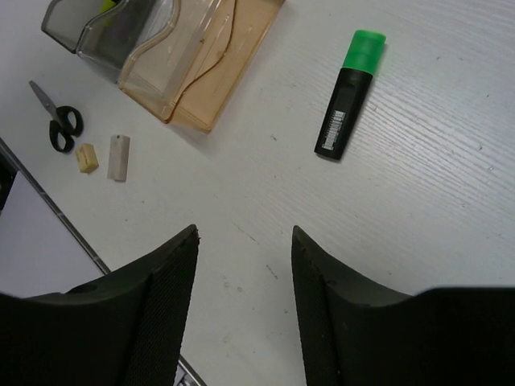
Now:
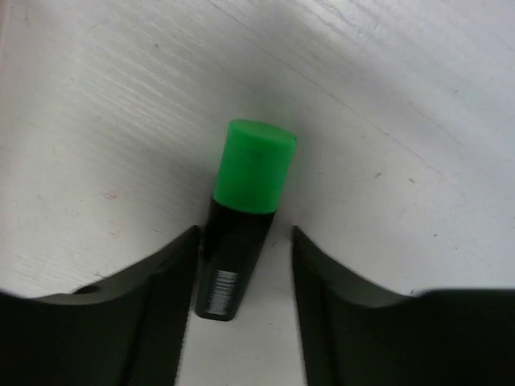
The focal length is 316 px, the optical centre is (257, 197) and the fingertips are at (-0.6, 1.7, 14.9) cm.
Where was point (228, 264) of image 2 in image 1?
[341, 105]
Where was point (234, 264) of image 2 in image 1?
[345, 105]
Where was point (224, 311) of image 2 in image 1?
[332, 146]
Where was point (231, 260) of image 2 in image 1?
[344, 102]
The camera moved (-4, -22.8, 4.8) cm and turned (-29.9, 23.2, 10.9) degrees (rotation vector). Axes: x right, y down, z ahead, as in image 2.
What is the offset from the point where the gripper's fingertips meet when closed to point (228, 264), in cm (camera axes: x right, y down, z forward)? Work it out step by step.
In image 1: (341, 105)
Lens distortion: small
Corrected for the turn = (341, 105) rotated by (29.9, -23.2, -10.9) degrees = (169, -137)
Shift in y = -137 - 264 = -401 px
Pixels from centre = -137 - 197 = -334 px
Depth = (focal length * move down - pixels from centre * move ahead) / shift = (316 * (-22.8) - (-334) * 4.8) / (-401) = (-7204.8 - (-1603.2)) / (-401) = -5601.6 / (-401) = 14.0 cm
Right of the camera = (x - centre x) * depth / focal length = (228 - 257) * 14.0 / 316 = -1.3 cm
Down from the camera = (y - centre y) * depth / focal length = (264 - 197) * 14.0 / 316 = 3.0 cm
From the fingertips = (right, down, depth) - fingertips = (-1.3, 3.0, 14.0) - (-0.6, 1.7, 14.9) = (-0.7, 1.3, -0.9) cm
If I closed now, would that point be between the fingertips? yes
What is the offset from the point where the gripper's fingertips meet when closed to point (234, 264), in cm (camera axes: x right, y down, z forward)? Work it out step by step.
In image 1: (345, 105)
Lens distortion: small
Corrected for the turn = (345, 105) rotated by (29.9, -23.2, -10.9) degrees = (174, -136)
Shift in y = -136 - 264 = -400 px
Pixels from centre = -136 - 197 = -333 px
Depth = (focal length * move down - pixels from centre * move ahead) / shift = (316 * (-22.8) - (-333) * 4.8) / (-400) = (-7204.8 - (-1598.4)) / (-400) = -5606.4 / (-400) = 14.0 cm
Right of the camera = (x - centre x) * depth / focal length = (234 - 257) * 14.0 / 316 = -1.0 cm
Down from the camera = (y - centre y) * depth / focal length = (264 - 197) * 14.0 / 316 = 3.0 cm
From the fingertips = (right, down, depth) - fingertips = (-1.0, 3.0, 14.0) - (-0.6, 1.7, 14.9) = (-0.4, 1.3, -0.9) cm
If I closed now, would that point be between the fingertips? yes
